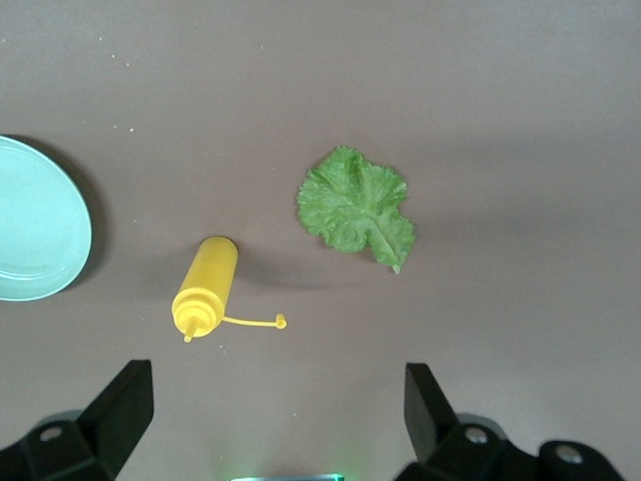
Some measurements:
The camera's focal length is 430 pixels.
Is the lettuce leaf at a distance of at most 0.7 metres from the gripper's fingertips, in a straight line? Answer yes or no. yes
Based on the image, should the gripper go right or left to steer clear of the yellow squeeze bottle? right
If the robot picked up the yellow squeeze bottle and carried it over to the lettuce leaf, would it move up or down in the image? up
